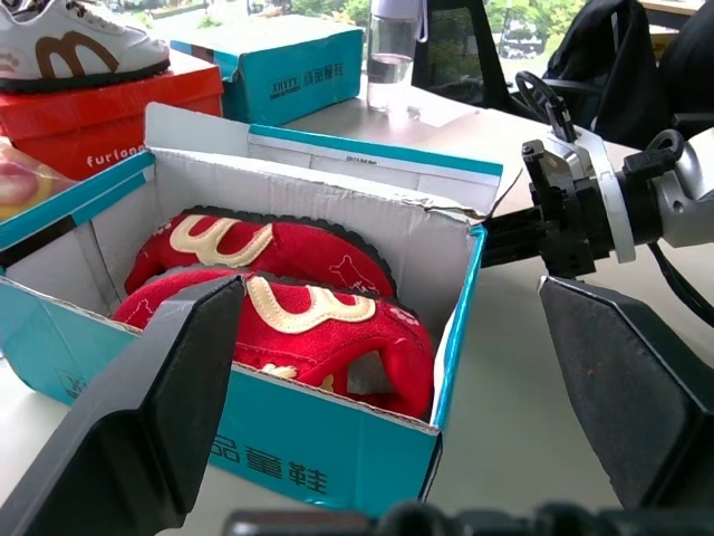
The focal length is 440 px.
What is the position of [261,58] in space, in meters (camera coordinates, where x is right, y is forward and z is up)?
(-0.096, 0.433, 0.210)

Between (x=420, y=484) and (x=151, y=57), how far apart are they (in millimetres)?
362

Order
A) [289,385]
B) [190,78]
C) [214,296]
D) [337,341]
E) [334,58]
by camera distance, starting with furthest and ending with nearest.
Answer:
[334,58] > [190,78] > [337,341] > [289,385] > [214,296]

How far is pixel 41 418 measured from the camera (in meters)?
0.198

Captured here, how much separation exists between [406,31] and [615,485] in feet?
1.792

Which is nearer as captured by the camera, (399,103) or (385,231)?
(385,231)

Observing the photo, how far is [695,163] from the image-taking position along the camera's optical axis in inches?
8.28

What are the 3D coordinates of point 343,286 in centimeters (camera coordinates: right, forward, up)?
(-0.8, 22.0, -0.8)

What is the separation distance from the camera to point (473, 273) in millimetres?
181

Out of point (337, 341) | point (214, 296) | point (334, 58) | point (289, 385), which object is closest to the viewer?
point (214, 296)

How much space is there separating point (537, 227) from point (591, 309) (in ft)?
0.568

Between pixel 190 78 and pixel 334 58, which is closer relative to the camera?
pixel 190 78

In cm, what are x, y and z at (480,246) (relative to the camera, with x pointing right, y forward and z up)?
(5.5, 19.8, 1.1)

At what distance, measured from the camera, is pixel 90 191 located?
22.2cm

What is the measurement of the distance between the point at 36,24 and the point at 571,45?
100.5 centimetres

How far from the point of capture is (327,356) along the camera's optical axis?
176 mm

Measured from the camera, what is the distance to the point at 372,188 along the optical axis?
0.229m

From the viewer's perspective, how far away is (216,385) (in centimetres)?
8.3

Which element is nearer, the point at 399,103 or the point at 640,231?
the point at 640,231

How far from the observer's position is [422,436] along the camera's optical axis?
0.125 m

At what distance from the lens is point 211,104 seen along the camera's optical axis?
1.270ft

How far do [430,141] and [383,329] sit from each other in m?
0.377

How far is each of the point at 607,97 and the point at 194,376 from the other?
1.080m
